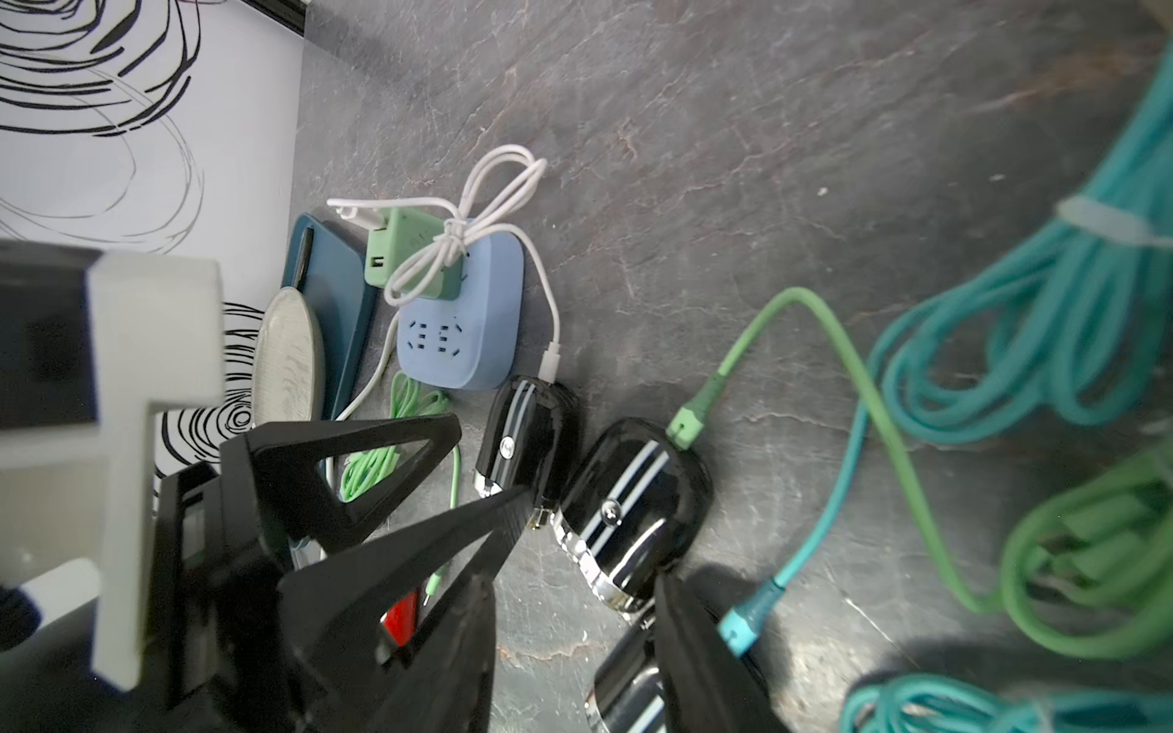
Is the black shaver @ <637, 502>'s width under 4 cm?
no
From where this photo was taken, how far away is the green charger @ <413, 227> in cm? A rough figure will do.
22 cm
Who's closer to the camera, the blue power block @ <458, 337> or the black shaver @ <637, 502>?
the black shaver
